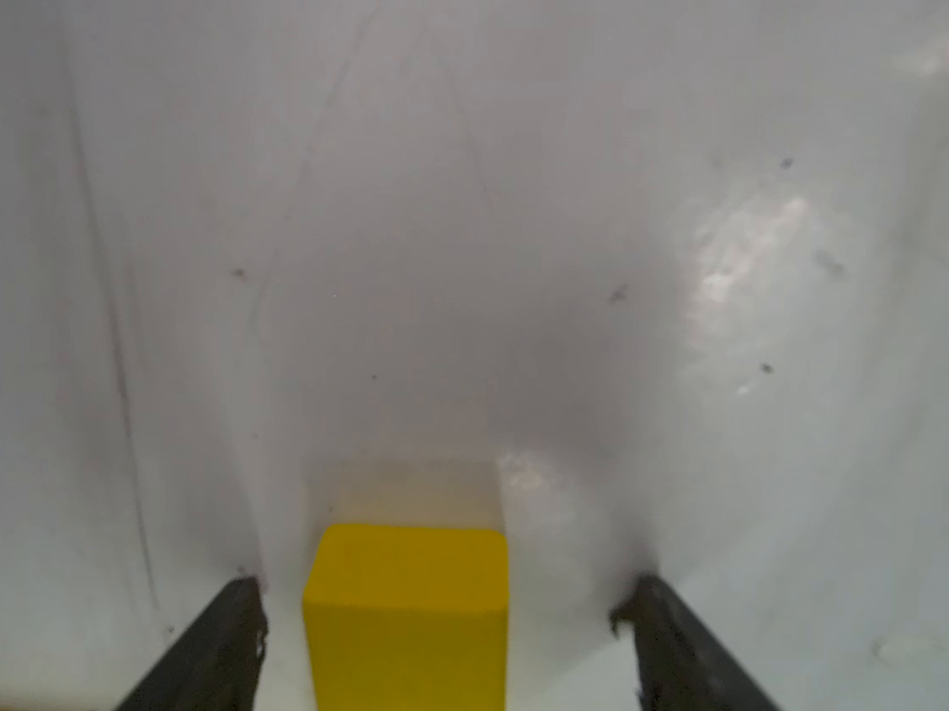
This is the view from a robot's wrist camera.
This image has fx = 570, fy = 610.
Question: how much to nudge the hand left or right for the short yellow block near (409, 644)
Give it in cm.
Answer: 0.5 centimeters left.

Question: For this image, determine the depth of the short yellow block near (409, 644). Give it in cm.
Answer: 7.8 centimeters.

